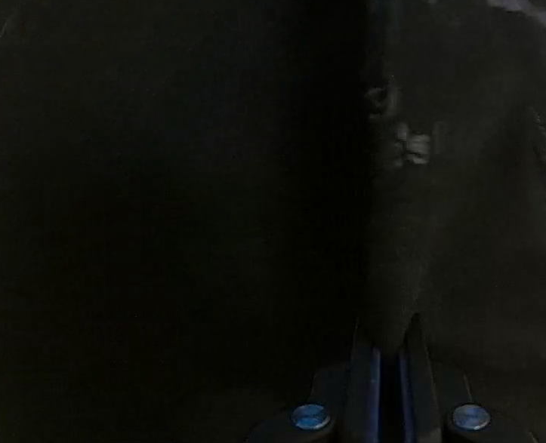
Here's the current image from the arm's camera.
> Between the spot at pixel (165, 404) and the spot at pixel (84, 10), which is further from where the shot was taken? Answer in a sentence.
From the camera's viewpoint, the farther of the spot at pixel (84, 10) and the spot at pixel (165, 404) is the spot at pixel (84, 10).
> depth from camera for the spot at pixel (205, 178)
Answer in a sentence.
From where the picture was taken, the spot at pixel (205, 178) is about 0.144 m away.
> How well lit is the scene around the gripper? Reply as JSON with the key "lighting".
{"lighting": "very dark"}
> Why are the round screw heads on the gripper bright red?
They're blue, not red.
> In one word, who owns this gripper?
Unknown
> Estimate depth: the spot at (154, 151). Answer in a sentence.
The camera is separated from the spot at (154, 151) by 0.145 m.
